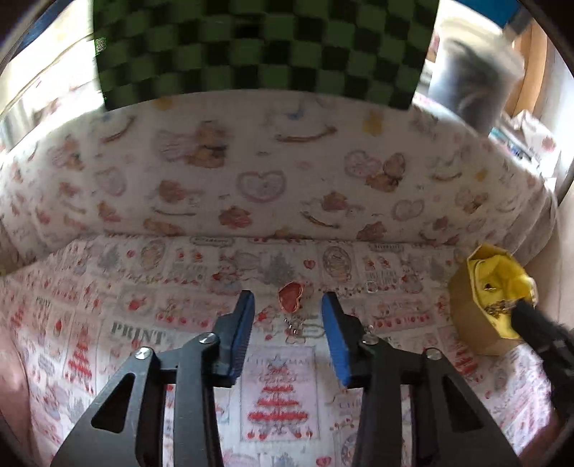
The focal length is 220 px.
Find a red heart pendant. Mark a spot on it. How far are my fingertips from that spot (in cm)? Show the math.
Where the fingertips would meet: at (285, 297), depth ~ 13.1 cm
Red heart pendant: at (290, 295), depth ~ 16.8 cm
Forward = object depth - fingertip depth = 16.8 - 13.1 = 3.7 cm
Right of the fingertips ~ 0.4 cm
Down from the fingertips ~ 0.9 cm
Total distance = sqrt(forward**2 + right**2 + down**2) = sqrt(3.7**2 + 0.4**2 + 0.9**2) = 3.8 cm
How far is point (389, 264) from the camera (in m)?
0.199
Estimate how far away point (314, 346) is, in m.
0.149
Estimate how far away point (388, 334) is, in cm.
15.5
